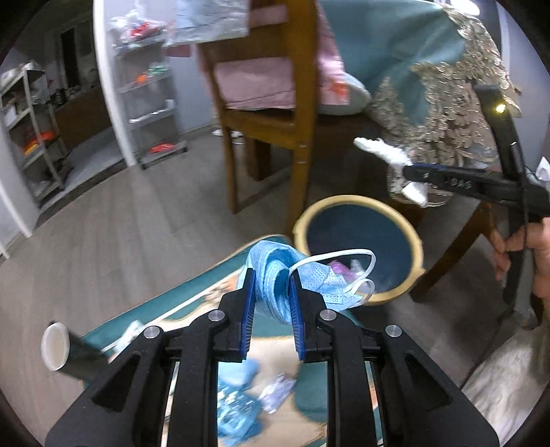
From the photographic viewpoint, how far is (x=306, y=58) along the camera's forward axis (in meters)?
0.265

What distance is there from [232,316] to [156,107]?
4.954 feet

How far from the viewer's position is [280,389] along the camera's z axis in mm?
226

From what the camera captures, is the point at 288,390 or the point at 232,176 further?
the point at 232,176

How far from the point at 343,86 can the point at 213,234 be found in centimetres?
63.7

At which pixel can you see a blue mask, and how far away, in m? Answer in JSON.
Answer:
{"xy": [275, 265], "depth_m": 0.122}

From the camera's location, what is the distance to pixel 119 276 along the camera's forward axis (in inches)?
24.50

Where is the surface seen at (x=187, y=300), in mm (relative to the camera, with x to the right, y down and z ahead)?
(-146, 130, 332)

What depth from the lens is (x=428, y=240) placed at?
0.686 metres

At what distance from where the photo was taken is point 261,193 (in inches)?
36.05

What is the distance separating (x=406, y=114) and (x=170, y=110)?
1245mm

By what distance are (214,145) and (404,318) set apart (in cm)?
137.6

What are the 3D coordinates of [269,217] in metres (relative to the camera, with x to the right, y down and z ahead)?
(-0.010, -0.027, 0.806)

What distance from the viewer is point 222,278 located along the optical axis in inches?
14.25

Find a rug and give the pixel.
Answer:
(309, 409)

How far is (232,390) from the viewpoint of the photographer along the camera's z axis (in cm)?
21.3

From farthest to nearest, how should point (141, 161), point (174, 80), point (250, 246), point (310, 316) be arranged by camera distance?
point (141, 161)
point (174, 80)
point (250, 246)
point (310, 316)

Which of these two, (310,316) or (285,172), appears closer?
(310,316)

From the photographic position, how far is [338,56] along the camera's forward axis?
0.875ft
